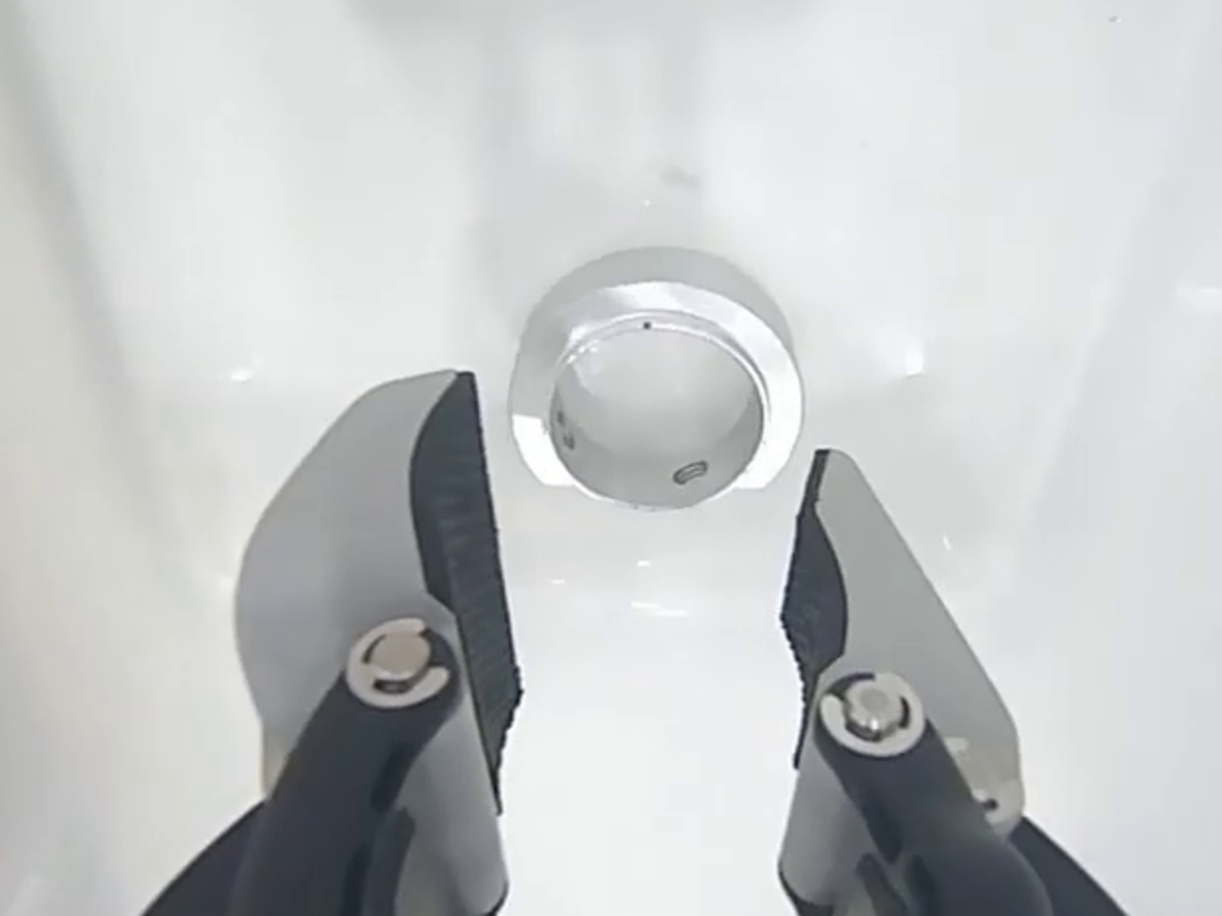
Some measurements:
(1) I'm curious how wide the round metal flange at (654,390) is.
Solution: Looks like 48 mm.
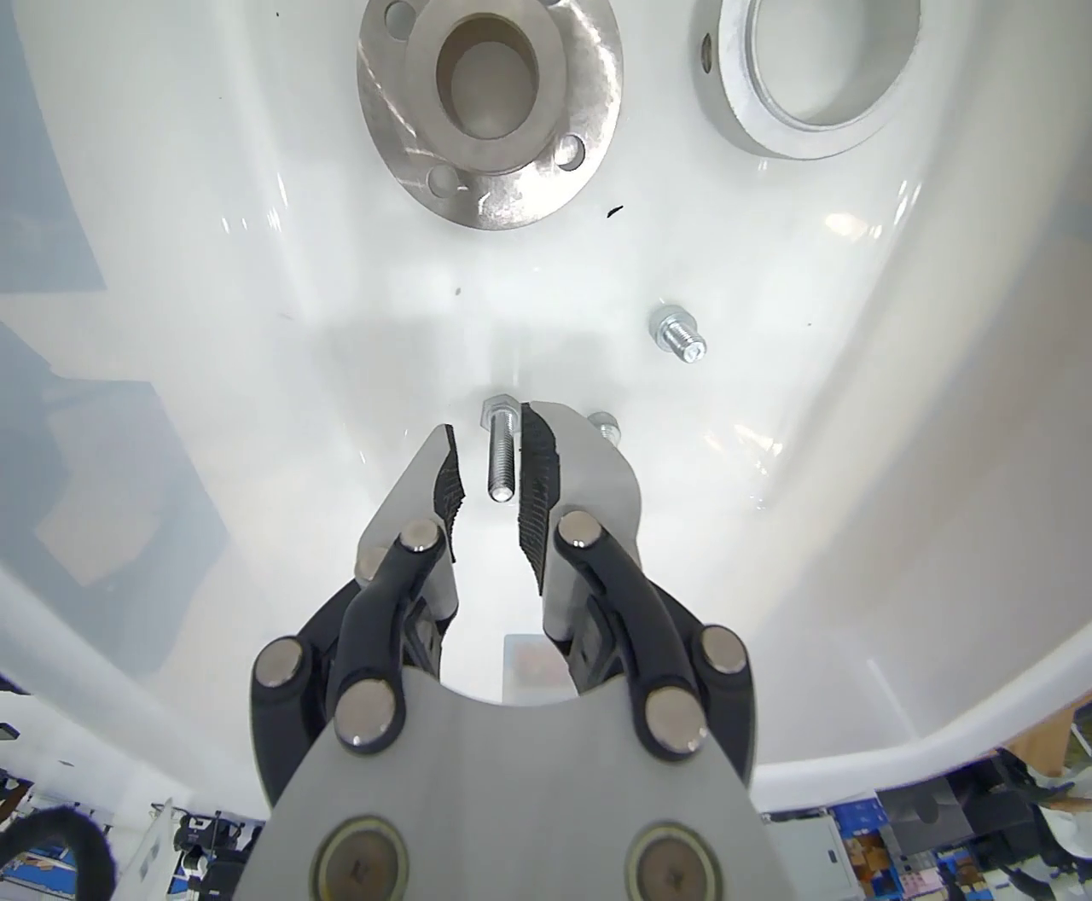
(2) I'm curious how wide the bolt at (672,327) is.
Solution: Looks like 13 mm.
